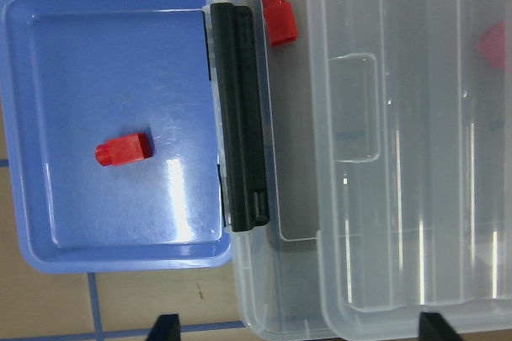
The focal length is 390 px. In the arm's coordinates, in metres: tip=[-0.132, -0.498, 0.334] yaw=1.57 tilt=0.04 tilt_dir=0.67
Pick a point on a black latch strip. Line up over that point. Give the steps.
Black latch strip: at (232, 25)
Going straight down, the gripper lands at: (275, 186)
Error right in the image ≈ -0.036 m
Error up in the image ≈ 0.153 m
Image right, in the arm's axes = (cos(yaw), sin(yaw)) = (cos(1.57), sin(1.57)) = (0.001, 1.000)
Image up, in the arm's axes = (-sin(yaw), cos(yaw)) = (-1.000, 0.001)
Move = error right × image right + error up × image up = -0.036 × (0.001, 1.000) + 0.153 × (-1.000, 0.001) = (-0.153, -0.036) m
Target = tip + move = (-0.132, -0.498) + (-0.153, -0.036) = (-0.285, -0.534) m
Length of the move = √((-0.153)² + (-0.036)²) = 0.157 m
Lined up before the move (within 0.02 m)? 0.157 ≥ 0.02, so no
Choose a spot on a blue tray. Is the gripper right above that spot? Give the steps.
Blue tray: at (104, 63)
Going straight down, the gripper lands at: (275, 186)
Error right in the image ≈ -0.202 m
Error up in the image ≈ 0.151 m
Image right, in the arm's axes = (cos(yaw), sin(yaw)) = (cos(1.57), sin(1.57)) = (0.001, 1.000)
Image up, in the arm's axes = (-sin(yaw), cos(yaw)) = (-1.000, 0.001)
Move = error right × image right + error up × image up = -0.202 × (0.001, 1.000) + 0.151 × (-1.000, 0.001) = (-0.151, -0.202) m
Target = tip + move = (-0.132, -0.498) + (-0.151, -0.202) = (-0.283, -0.700) m
Length of the move = √((-0.151)² + (-0.202)²) = 0.252 m
Lined up (within 0.02 m)? 0.252 ≥ 0.02, so no
